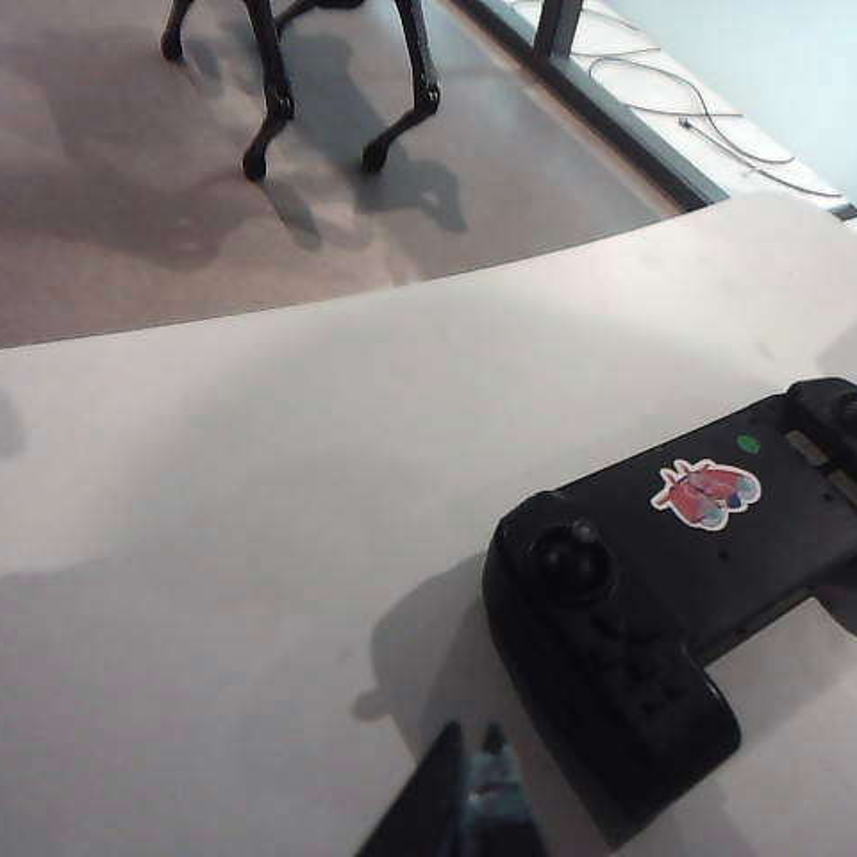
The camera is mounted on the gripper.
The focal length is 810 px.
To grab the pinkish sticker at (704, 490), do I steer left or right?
right
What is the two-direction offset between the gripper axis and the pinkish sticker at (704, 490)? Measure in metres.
0.075 m to the right and 0.112 m down
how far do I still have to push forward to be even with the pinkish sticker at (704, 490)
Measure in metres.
0.229 m
